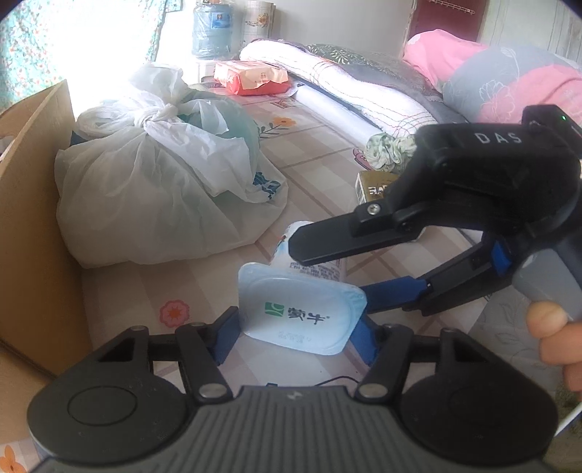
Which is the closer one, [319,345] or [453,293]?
[319,345]

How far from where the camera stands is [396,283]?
165mm

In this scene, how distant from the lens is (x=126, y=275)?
0.167 meters

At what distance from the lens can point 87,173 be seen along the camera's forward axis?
136 millimetres

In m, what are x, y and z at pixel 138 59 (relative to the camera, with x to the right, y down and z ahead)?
(-0.997, -1.198, 1.203)

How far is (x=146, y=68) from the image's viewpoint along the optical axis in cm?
16.7

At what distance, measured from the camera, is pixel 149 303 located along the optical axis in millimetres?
156

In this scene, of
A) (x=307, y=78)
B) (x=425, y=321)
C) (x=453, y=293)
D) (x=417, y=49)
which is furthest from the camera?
(x=417, y=49)

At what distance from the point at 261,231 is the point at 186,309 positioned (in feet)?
0.279

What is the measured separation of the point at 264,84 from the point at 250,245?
0.399 metres

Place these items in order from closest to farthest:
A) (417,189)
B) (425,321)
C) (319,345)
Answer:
(417,189)
(319,345)
(425,321)

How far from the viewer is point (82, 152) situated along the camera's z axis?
13.7cm

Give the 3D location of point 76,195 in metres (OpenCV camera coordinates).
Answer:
(-0.145, -0.034, 0.135)

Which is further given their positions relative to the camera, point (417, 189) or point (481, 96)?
point (481, 96)

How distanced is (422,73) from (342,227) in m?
0.896

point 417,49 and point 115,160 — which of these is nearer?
point 115,160

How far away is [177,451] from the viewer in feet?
0.127

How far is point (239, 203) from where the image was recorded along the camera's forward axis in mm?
205

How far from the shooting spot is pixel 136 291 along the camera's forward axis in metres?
0.160

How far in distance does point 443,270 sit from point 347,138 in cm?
27.2

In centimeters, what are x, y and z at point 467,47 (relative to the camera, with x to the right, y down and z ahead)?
(47.6, -54.9, 47.5)

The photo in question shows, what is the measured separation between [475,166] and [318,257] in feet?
0.248

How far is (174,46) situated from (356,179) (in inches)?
70.82
